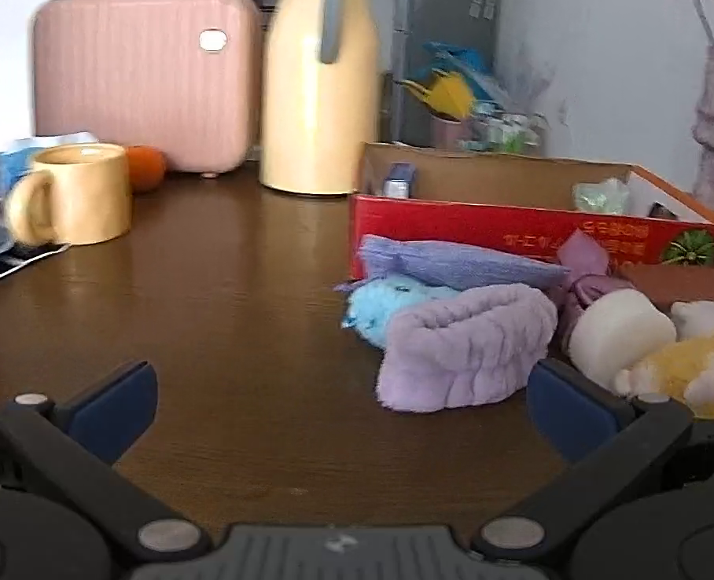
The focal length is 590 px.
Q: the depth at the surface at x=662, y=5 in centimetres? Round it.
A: 123 cm.
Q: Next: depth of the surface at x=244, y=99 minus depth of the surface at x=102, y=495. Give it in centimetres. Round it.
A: Roughly 61 cm farther from the camera.
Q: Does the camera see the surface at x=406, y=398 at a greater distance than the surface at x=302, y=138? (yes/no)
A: No.
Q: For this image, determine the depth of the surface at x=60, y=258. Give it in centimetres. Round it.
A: 46 cm, roughly.
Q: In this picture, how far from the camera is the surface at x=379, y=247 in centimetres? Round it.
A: Its depth is about 39 cm.
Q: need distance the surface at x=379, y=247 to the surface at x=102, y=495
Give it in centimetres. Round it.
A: They're about 33 cm apart.
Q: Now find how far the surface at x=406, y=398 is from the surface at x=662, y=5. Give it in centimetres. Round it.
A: Best guess: 143 cm.
